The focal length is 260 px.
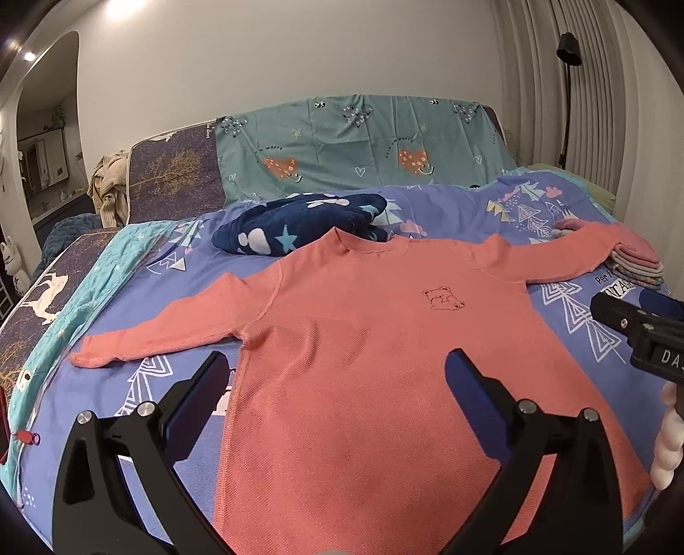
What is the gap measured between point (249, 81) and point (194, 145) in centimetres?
41.1

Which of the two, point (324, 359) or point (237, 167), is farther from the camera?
point (237, 167)

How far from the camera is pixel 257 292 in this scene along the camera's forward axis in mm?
354

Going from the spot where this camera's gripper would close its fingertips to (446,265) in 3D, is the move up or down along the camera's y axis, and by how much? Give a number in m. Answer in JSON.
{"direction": "up", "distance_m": 0.055}

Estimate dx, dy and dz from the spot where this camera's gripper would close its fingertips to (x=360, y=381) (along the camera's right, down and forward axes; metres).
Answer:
(0.020, 0.061, 0.100)

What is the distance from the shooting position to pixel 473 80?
1077 mm

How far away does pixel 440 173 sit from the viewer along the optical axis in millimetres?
1072

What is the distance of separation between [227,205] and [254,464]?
1.02 metres

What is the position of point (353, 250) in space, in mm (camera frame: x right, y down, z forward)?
(24, -47, 436)

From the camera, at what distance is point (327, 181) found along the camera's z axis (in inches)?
41.51

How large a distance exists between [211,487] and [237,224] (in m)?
0.52

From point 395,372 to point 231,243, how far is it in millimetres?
477

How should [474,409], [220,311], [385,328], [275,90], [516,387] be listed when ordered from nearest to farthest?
1. [474,409]
2. [516,387]
3. [385,328]
4. [220,311]
5. [275,90]

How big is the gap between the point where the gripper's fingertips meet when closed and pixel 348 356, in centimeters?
13.4

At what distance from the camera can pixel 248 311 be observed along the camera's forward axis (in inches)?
12.68

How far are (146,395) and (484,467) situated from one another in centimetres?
34.8

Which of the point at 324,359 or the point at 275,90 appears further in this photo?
the point at 275,90

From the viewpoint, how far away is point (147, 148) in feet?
3.06

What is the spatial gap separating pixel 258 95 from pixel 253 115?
12.4 cm

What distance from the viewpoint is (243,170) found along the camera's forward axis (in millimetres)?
1017

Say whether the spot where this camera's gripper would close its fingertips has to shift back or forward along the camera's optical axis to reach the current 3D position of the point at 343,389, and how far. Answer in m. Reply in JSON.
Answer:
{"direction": "forward", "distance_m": 0.093}

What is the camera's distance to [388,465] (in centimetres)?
16.0

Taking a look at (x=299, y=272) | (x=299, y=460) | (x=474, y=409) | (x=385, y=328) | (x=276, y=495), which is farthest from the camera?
(x=299, y=272)

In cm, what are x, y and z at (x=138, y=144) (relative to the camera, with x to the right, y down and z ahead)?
(-102.1, -68.2, 91.4)

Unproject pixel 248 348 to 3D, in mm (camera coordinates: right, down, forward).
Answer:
(-99, 77, 271)

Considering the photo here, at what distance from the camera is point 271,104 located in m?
1.02

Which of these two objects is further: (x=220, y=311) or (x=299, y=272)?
(x=299, y=272)
